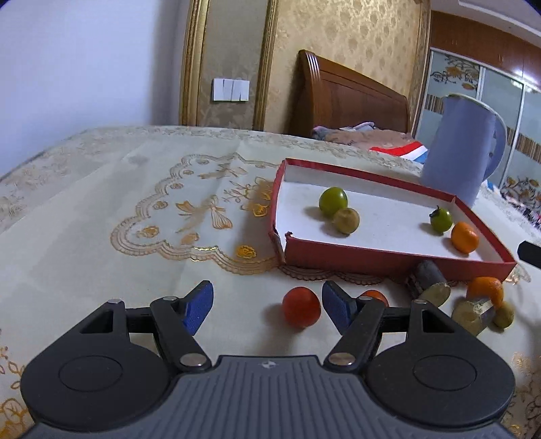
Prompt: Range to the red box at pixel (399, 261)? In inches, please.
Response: Roughly 8in.

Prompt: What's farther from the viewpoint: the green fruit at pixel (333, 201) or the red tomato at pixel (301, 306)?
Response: The green fruit is further.

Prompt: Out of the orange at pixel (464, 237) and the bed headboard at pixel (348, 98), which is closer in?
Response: I'd say the orange.

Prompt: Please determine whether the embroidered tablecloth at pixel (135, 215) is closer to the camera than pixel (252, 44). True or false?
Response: true

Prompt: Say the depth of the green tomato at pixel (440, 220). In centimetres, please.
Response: I'd estimate 28cm.

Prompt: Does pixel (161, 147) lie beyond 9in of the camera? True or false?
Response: true

